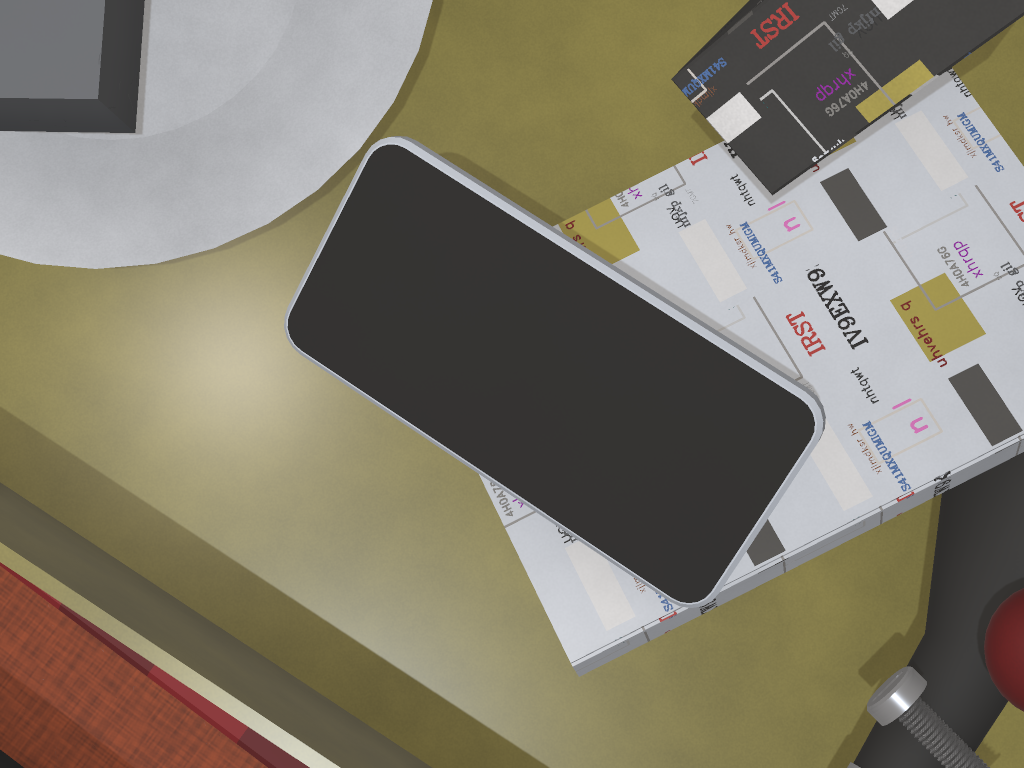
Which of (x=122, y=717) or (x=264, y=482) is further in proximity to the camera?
(x=122, y=717)

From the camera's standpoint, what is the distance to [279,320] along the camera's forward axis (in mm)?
562

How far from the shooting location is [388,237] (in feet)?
1.55

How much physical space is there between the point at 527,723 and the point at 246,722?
140 mm

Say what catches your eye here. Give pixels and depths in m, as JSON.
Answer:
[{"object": "phone", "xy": [551, 372], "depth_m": 0.465}]

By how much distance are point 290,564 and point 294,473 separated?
0.101 feet

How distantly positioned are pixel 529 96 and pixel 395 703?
214mm

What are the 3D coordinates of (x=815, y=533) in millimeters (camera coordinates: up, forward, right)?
(-43, 474, 88)

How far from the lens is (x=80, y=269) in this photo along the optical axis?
0.56 metres

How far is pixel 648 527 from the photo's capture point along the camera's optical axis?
46.5cm

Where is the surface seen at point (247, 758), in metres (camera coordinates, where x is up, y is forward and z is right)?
(-0.326, 1.427, -0.231)

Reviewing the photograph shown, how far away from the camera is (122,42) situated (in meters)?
0.54

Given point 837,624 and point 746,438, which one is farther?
point 837,624

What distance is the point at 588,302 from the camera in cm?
45.7

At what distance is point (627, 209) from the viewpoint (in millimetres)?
526

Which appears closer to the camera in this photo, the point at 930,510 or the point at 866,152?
the point at 866,152

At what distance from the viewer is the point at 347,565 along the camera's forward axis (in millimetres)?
553

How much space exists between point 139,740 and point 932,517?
1023 millimetres
